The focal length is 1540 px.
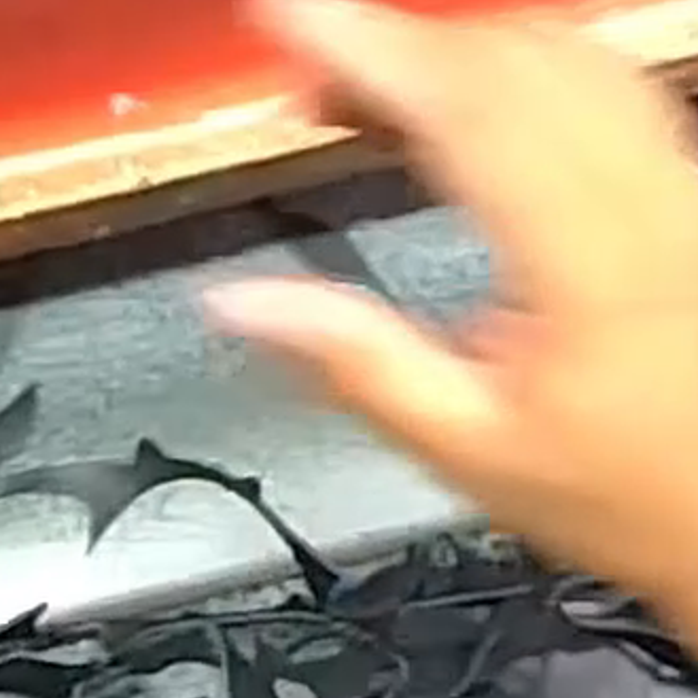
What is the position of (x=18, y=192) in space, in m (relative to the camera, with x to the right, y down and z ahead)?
(-0.090, -0.043, 0.420)

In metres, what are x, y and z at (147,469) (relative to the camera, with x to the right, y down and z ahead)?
(-0.061, 0.036, 0.463)

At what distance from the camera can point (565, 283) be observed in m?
0.286

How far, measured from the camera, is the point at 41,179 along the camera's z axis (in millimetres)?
422

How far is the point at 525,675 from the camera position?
48.9 cm

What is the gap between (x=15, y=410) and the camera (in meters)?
0.466

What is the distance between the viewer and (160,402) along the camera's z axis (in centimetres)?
47.4

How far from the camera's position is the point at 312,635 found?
488mm

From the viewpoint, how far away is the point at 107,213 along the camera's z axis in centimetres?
43.3

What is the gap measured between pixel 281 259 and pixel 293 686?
135 millimetres

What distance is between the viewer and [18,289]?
48.1 centimetres

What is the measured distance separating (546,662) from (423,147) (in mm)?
251

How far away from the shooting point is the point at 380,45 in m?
0.287

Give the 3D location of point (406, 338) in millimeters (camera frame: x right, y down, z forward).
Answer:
(11, -2, 305)

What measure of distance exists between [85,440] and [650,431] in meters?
0.221

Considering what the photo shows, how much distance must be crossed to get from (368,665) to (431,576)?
3.5cm
